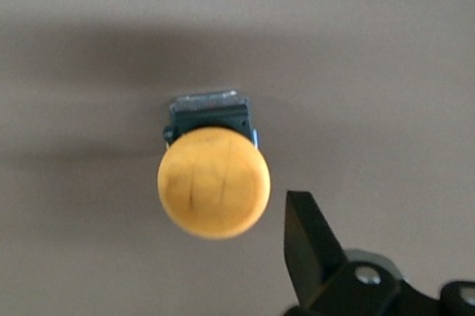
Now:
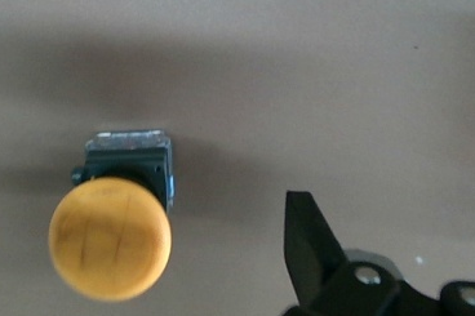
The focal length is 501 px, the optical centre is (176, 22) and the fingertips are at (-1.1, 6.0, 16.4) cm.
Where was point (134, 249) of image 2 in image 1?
[238, 189]
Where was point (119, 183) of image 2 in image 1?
[218, 131]
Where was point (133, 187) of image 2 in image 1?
[231, 133]
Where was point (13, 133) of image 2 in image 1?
[99, 106]
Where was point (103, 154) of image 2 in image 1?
[188, 113]
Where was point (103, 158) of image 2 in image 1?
[189, 116]
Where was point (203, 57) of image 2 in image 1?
[271, 19]
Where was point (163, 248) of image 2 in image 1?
[264, 185]
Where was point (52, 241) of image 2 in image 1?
[161, 188]
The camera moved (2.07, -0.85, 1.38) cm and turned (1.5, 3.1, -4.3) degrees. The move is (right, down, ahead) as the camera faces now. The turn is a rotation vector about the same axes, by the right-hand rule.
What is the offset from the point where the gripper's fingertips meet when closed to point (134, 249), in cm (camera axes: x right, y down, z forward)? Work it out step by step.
In image 1: (238, 189)
Lens distortion: small
With the camera's turn undone = (238, 189) rotated by (-1.5, -3.1, 4.3) degrees = (198, 206)
Shift in x = 198 - 134 = 64 px
Pixels from centre = 198 - 176 = 22 px
Depth = (focal length · move right - pixels from centre · move ahead) / shift = (501 · 2.07 - 22 · 1.38) / 64 = (1037.07 - 30.36) / 64 = 1006.71 / 64 = 15.7 cm
Right of the camera = (x - centre x) · depth / focal length = (134 - 176) · 15.7 / 501 = -1.3 cm
Down from the camera = (y - centre y) · depth / focal length = (249 - 22) · 15.7 / 501 = 7.1 cm
Offset = (right, down, depth) - fingertips = (-1.3, 7.1, 15.7) - (-1.1, 6.0, 16.4) = (-0.2, 1.1, -0.7) cm
Between the fingers? maybe
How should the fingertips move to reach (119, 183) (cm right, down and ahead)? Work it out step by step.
In image 1: (218, 131)
Lens distortion: small
With the camera's turn undone = (218, 131) rotated by (-1.5, -3.1, 4.3) degrees = (182, 146)
Shift in x = 182 - 119 = 63 px
Pixels from centre = 182 - 176 = 6 px
Depth = (focal length · move right - pixels from centre · move ahead) / shift = (501 · 2.07 - 6 · 1.38) / 63 = (1037.07 - 8.28) / 63 = 1028.79 / 63 = 16.3 cm
Right of the camera = (x - centre x) · depth / focal length = (119 - 176) · 16.3 / 501 = -1.9 cm
Down from the camera = (y - centre y) · depth / focal length = (183 - 22) · 16.3 / 501 = 5.2 cm
Offset = (right, down, depth) - fingertips = (-1.9, 5.2, 16.3) - (-1.1, 6.0, 16.4) = (-0.8, -0.8, -0.1) cm
Between the fingers? yes
